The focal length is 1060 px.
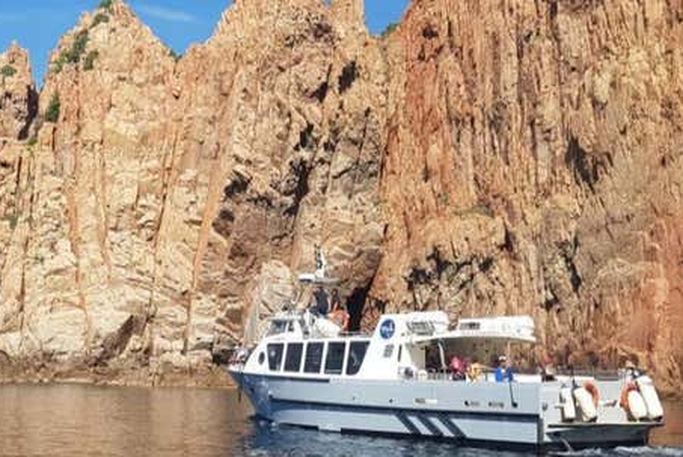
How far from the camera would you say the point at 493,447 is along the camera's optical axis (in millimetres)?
40843

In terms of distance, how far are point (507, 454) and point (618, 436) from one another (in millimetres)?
4034

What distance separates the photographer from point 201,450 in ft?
133

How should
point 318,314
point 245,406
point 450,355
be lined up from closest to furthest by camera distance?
point 450,355 < point 318,314 < point 245,406

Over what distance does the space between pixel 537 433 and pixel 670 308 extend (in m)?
42.5

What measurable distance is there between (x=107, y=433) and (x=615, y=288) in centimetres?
4658

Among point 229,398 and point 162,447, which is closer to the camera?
point 162,447

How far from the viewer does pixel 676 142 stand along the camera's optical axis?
81696 millimetres

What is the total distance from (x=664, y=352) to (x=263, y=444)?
43.0m

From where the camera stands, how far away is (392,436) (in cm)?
4440

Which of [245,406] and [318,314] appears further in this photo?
[245,406]

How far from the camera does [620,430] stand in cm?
3868

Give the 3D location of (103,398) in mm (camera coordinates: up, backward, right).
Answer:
(-12203, -74573, -17050)

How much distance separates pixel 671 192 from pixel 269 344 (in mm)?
41709

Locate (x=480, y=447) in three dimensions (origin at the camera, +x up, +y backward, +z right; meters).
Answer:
(-8.54, -41.50, 5.40)

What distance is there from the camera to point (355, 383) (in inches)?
1774

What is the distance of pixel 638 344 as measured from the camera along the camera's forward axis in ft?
257

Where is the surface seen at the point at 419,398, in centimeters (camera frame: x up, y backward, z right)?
(-684, -4256, 313)

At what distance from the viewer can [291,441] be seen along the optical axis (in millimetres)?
43859

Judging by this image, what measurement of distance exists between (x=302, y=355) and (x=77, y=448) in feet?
39.3

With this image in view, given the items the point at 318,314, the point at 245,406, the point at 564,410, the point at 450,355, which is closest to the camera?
the point at 564,410

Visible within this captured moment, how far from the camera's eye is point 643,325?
78297mm

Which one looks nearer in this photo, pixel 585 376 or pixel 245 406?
pixel 585 376
